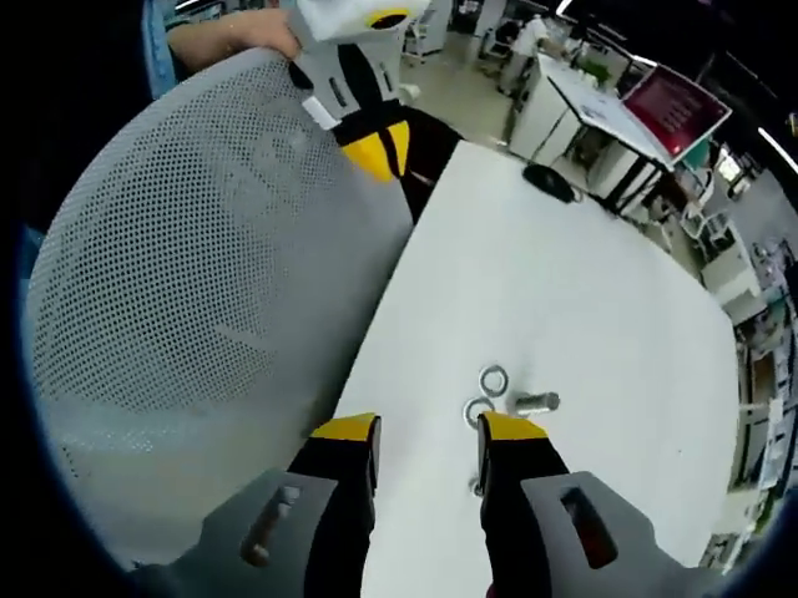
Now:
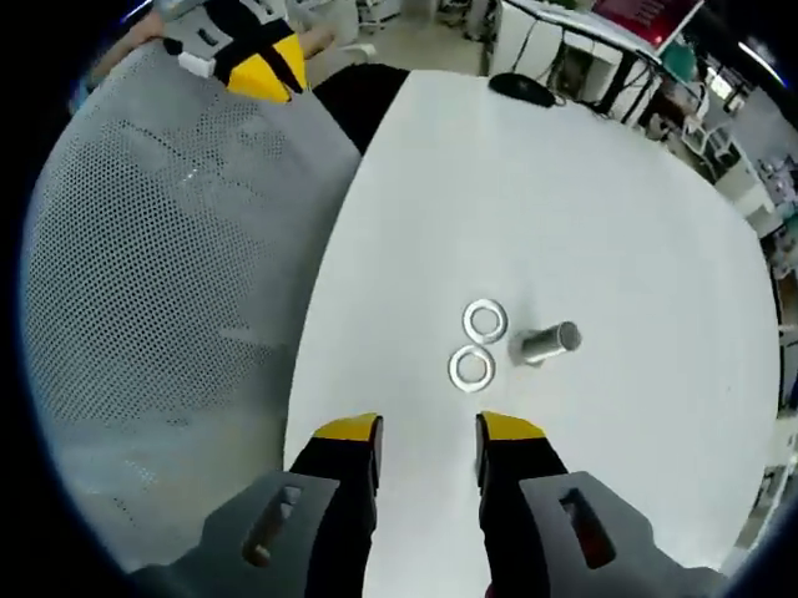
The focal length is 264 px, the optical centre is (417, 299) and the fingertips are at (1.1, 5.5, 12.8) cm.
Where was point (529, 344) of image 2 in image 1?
[521, 402]
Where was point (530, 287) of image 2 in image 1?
[527, 360]
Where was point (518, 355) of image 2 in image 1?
[512, 408]
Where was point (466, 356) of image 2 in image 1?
[475, 404]
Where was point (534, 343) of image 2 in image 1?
[525, 402]
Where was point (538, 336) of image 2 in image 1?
[528, 398]
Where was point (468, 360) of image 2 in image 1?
[476, 407]
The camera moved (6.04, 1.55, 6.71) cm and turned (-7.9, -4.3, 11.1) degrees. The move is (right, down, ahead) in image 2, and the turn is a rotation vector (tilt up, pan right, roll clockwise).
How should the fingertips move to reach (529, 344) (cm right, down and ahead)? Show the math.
In image 1: (521, 402)
Lens distortion: too large to triangulate
Depth ≈ 16.9 cm
Right of the camera ≈ 7.7 cm
Down from the camera ≈ 3.1 cm
Offset = (right, down, depth) - fingertips = (7.7, 3.1, 16.9) - (1.1, 5.5, 12.8) = (6.6, -2.4, 4.1) cm
Between the fingers? no
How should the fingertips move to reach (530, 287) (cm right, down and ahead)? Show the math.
In image 1: (527, 360)
Lens distortion: too large to triangulate
Depth ≈ 21.3 cm
Right of the camera ≈ 9.7 cm
Down from the camera ≈ -1.0 cm
Offset = (right, down, depth) - fingertips = (9.7, -1.0, 21.3) - (1.1, 5.5, 12.8) = (8.6, -6.5, 8.5) cm
Between the fingers? no
